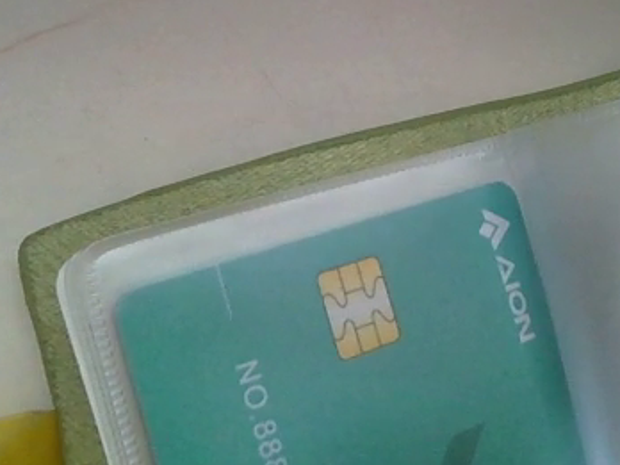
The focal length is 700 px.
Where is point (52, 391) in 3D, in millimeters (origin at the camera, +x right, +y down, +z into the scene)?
(-32, 20, 93)

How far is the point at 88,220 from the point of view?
9.5 centimetres

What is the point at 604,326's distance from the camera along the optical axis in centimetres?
10.3

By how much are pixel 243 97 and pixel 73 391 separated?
46 millimetres

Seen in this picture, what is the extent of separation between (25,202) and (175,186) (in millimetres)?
20

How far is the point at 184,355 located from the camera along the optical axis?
89 millimetres

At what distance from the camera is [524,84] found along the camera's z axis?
0.110 metres

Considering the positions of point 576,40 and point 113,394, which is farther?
point 576,40

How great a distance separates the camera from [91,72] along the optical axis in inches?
3.98

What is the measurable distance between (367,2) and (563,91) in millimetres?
35

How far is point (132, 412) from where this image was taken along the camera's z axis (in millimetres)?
90

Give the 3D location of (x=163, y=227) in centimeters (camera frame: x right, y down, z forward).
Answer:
(-1.9, -0.1, 9.3)

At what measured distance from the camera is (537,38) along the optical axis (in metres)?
0.111

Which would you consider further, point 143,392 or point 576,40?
point 576,40

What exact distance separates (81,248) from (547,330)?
64mm

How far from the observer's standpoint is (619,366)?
10.3cm

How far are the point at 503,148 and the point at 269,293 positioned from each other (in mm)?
41

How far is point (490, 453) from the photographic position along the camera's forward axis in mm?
93

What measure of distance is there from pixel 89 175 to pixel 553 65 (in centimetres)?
7.4

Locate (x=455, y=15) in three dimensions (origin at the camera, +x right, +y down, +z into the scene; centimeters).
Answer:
(2.3, -3.5, 10.9)
